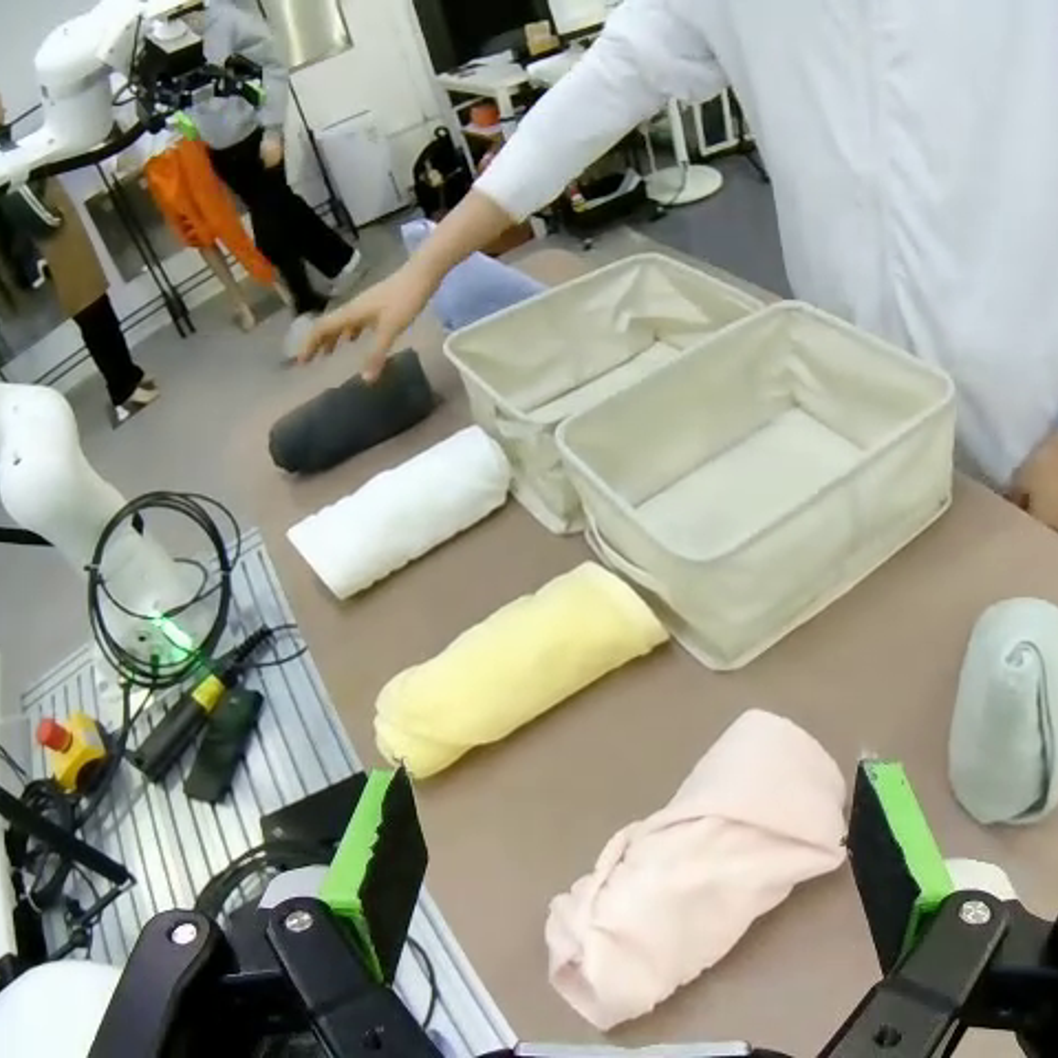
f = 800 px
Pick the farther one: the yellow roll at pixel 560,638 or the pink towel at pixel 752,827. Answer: yellow roll
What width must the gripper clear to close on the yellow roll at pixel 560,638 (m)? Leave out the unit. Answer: 0.084
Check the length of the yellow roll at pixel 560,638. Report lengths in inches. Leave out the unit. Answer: 9.1
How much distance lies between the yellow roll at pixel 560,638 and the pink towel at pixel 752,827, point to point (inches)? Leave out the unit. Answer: 8.4
